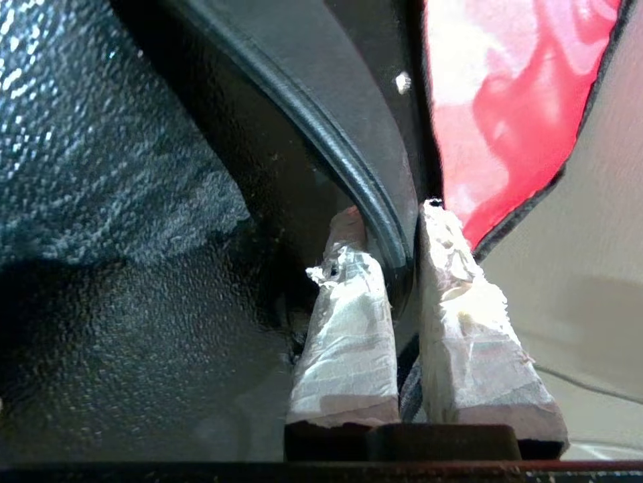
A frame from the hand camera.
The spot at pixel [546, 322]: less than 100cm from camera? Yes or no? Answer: Yes
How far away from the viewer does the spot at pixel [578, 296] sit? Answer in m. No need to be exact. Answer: 0.43m
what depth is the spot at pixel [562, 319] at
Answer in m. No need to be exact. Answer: 0.47m
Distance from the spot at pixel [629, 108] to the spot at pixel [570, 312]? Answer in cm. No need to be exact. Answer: 24cm
